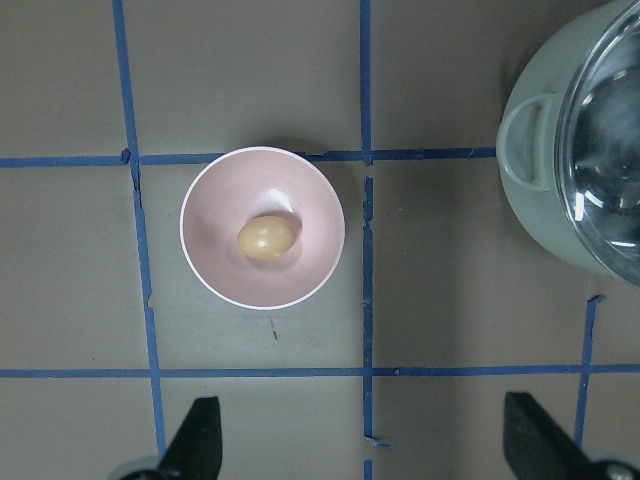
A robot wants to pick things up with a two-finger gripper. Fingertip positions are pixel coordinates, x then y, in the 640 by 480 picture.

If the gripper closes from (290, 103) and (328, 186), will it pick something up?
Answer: No

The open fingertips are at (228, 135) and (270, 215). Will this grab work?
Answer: Yes

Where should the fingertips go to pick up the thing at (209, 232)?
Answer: [[239, 145], [271, 222]]

